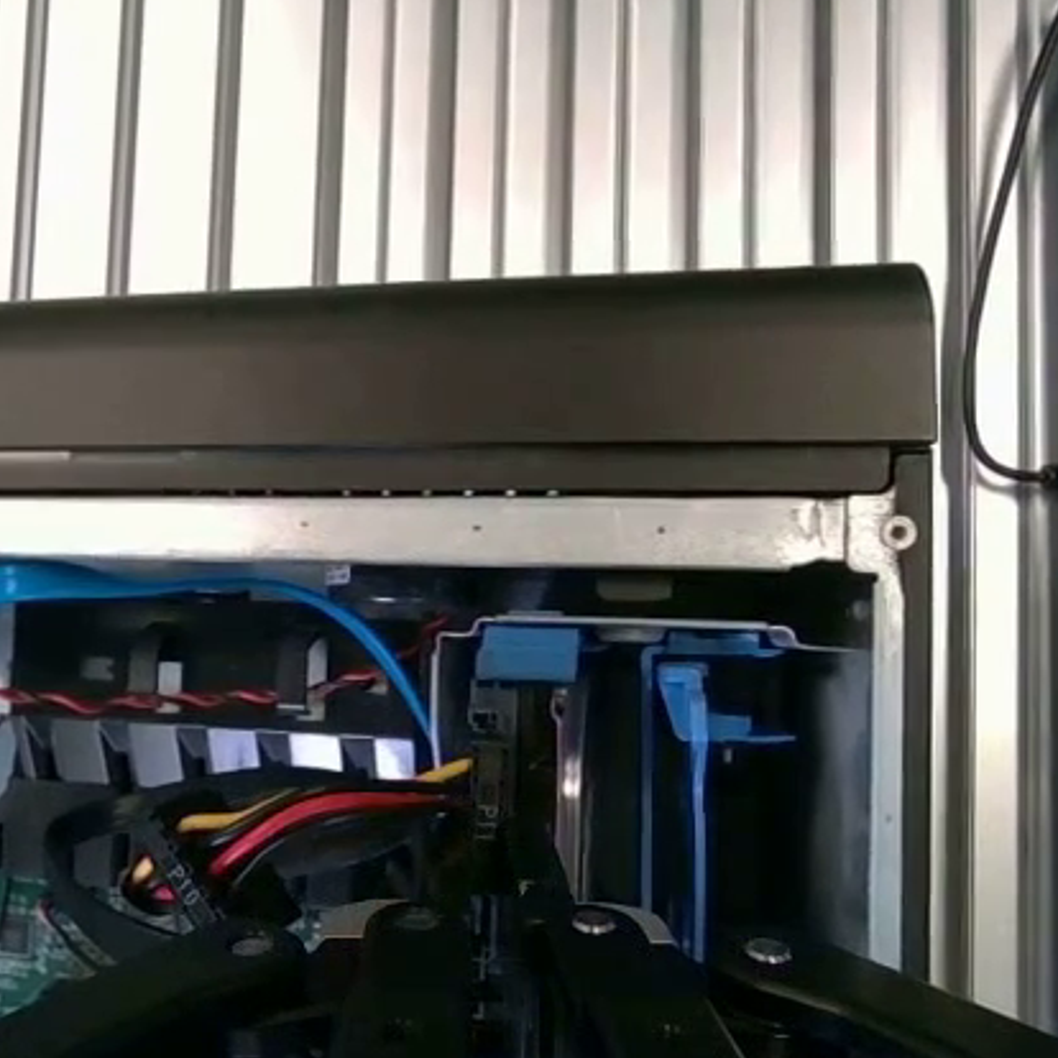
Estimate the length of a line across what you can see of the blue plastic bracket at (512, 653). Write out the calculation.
Physical span: about 1.7 cm
Endpoints: (476, 652), (579, 656)
Span in the image = sqrt((579 - 476)^2 + (656 - 652)^2) = 103 px
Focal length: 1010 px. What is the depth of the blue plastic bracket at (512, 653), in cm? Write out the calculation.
Depth = focal length * physical span / span in the image = 1010 * 1.7 / 103 = 16.7 cm
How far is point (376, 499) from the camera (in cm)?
16.2
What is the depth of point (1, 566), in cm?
18.4
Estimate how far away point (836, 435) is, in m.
0.146
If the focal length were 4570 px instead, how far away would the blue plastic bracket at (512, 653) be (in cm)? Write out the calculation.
Depth = focal length * physical span / span in the image = 4570 * 1.7 / 103 = 75.4 cm
